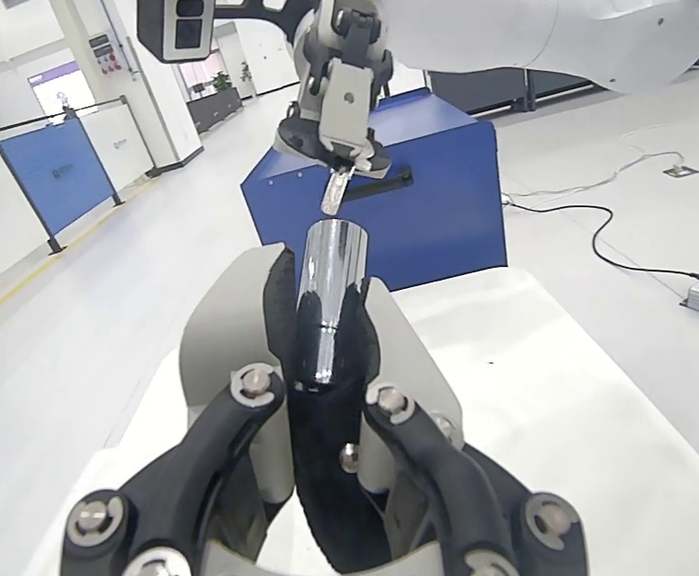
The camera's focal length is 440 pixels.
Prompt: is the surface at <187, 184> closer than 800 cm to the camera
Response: Yes

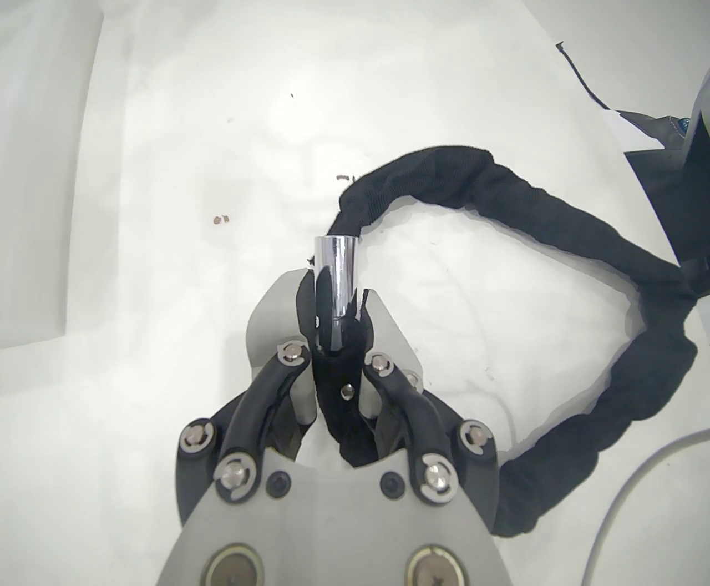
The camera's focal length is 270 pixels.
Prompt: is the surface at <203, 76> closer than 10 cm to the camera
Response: No

